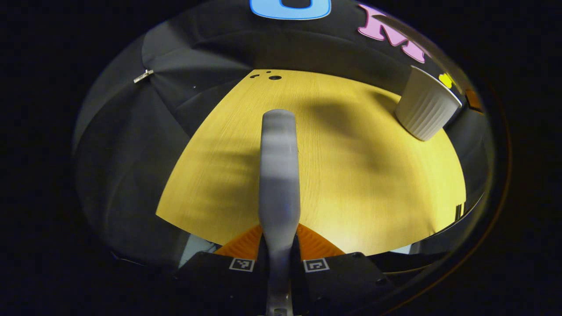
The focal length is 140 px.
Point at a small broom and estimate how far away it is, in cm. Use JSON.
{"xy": [279, 175], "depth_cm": 11.1}
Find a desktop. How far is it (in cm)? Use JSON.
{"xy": [351, 184], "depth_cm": 22.9}
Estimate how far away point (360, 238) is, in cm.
17.4
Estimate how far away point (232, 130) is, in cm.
30.3
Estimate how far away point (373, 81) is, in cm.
44.2
